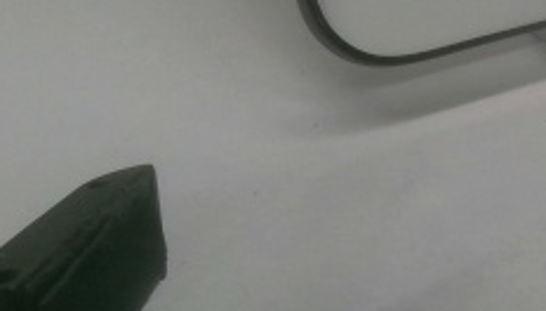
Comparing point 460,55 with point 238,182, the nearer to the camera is point 238,182.
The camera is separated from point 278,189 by 0.183 m.
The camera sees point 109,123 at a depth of 0.207 m.
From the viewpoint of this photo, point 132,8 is 0.258 m away.
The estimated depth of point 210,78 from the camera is 0.223 m.
